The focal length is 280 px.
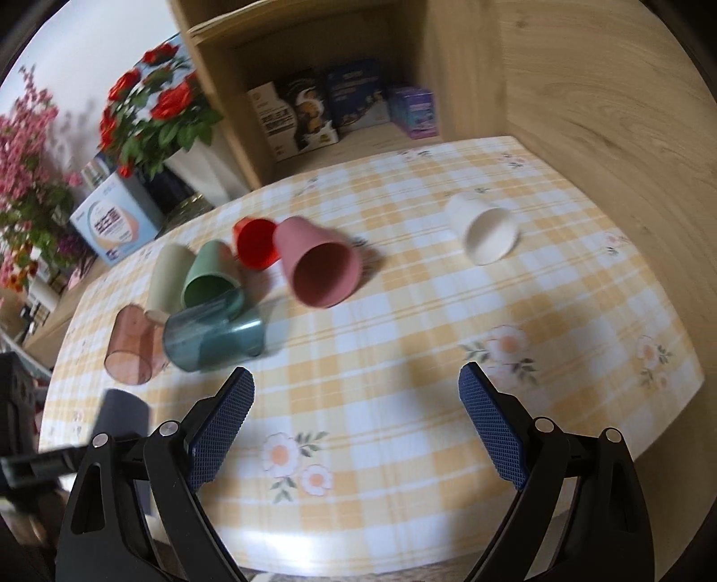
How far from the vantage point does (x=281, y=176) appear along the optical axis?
1.950 ft

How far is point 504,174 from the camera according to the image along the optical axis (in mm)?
369

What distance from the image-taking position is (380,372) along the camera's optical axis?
0.751 ft

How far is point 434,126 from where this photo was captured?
54.1 cm

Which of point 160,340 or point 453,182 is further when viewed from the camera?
point 453,182

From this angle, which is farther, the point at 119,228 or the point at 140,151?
the point at 119,228

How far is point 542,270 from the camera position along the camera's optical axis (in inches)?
9.74

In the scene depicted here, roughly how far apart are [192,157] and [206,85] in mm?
155

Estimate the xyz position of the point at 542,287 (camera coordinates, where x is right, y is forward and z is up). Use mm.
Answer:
(192, 235, 11)

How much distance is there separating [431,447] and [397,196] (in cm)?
33.0

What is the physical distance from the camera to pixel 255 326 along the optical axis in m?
0.274

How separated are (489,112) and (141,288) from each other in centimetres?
78.3

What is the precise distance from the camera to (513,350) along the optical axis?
0.681ft

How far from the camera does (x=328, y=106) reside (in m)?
0.623

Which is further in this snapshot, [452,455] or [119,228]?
[119,228]

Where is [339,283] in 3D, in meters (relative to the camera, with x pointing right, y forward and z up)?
(-0.016, 0.293, 0.016)

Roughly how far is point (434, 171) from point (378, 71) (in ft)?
1.436
